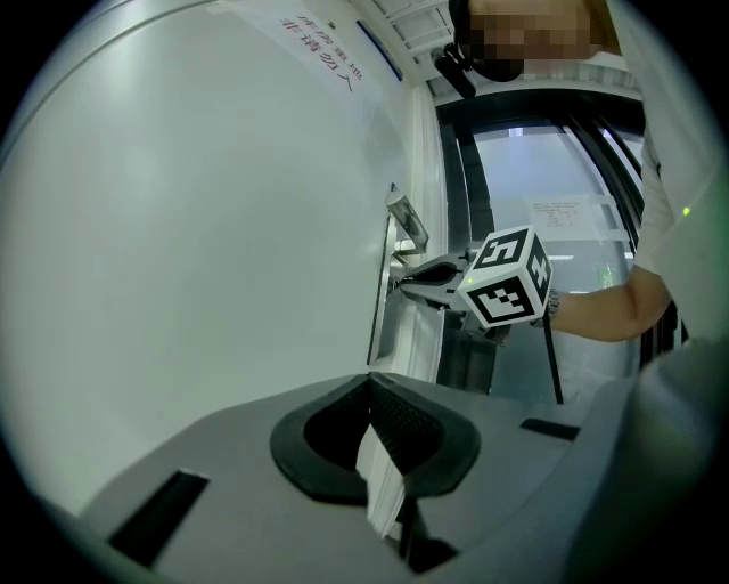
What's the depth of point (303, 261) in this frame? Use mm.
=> approximately 162 mm
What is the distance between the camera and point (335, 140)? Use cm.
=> approximately 18.3 cm
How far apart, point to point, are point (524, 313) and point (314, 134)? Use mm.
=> approximately 294 mm
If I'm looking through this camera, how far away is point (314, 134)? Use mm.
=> approximately 158 mm
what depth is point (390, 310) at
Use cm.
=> approximately 28.4 cm
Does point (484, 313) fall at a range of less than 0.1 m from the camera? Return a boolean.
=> false
